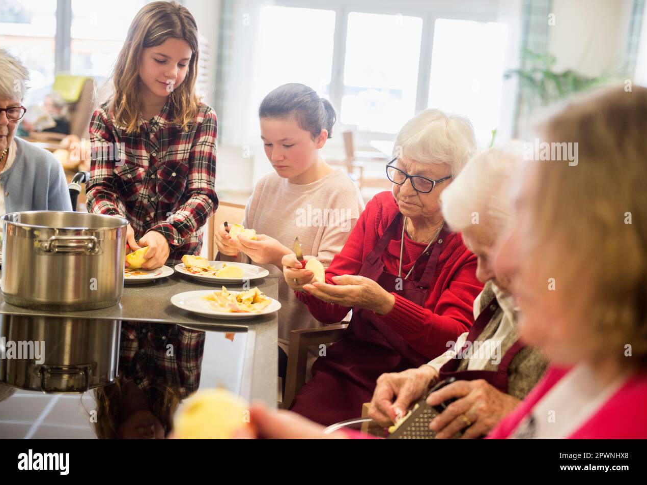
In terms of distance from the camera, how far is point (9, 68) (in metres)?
1.97

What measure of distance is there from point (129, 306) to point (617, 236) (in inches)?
46.3

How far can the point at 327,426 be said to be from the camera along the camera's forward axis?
157 cm

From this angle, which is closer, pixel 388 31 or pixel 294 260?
pixel 294 260

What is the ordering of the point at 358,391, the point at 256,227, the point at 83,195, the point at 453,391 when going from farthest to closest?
1. the point at 83,195
2. the point at 256,227
3. the point at 358,391
4. the point at 453,391

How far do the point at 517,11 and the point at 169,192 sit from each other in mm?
6948

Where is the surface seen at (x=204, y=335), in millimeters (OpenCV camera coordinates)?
(-243, 189, 1294)

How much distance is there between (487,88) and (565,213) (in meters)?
7.91

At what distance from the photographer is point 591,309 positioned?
57 cm

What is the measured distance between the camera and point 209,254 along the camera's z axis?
286 cm

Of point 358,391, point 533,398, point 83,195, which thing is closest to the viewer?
point 533,398

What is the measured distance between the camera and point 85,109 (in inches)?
262

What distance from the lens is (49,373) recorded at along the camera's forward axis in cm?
103

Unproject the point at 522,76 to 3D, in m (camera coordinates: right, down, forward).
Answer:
(2.41, -2.02, 7.72)

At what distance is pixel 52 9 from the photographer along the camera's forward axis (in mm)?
7678

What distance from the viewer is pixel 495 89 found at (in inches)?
315

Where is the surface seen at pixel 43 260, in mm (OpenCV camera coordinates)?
(-572, 37, 1298)

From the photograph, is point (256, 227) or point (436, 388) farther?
point (256, 227)

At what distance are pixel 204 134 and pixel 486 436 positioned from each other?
56.4 inches

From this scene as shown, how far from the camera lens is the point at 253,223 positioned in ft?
8.04

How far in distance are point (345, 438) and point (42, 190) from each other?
1.80 meters

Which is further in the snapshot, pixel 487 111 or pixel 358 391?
pixel 487 111

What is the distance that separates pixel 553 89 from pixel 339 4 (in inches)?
110
